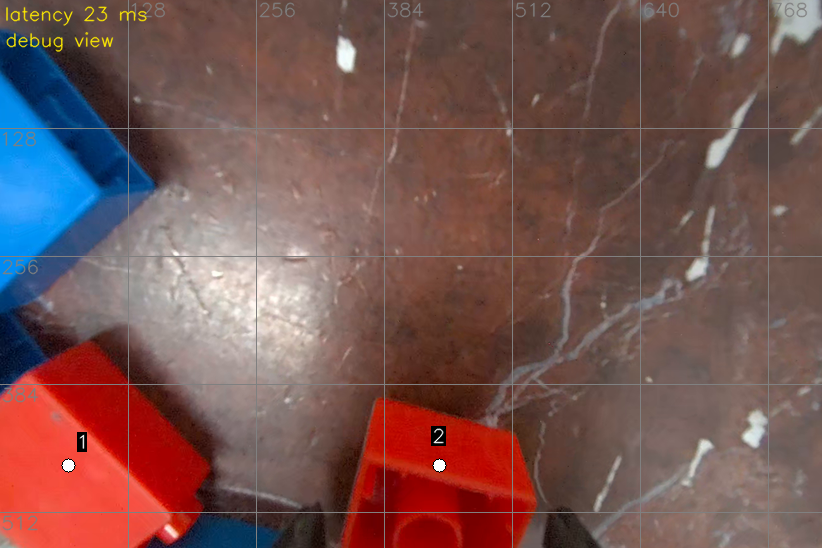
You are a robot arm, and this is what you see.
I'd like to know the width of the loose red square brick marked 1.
3.9 centimetres.
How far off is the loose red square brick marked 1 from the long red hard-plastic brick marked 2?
7.3 centimetres.
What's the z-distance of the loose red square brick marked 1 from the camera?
8.4 centimetres.
